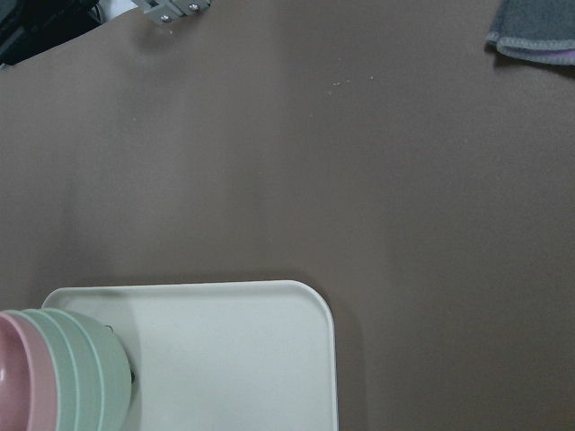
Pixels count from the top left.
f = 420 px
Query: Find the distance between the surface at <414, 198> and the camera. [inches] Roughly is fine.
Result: 11 inches.
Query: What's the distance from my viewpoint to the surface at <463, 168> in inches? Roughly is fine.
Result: The camera is 11 inches from the surface at <463, 168>.
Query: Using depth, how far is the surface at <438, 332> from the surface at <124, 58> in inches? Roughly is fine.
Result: Estimated: 16 inches.
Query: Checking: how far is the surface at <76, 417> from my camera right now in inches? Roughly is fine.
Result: Around 11 inches.
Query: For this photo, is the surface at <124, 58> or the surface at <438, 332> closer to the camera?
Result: I'd say the surface at <438, 332>.
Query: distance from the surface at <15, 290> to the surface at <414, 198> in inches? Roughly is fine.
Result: Around 17 inches, point to point.
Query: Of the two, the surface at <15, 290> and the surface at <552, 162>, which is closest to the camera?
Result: The surface at <552, 162>.
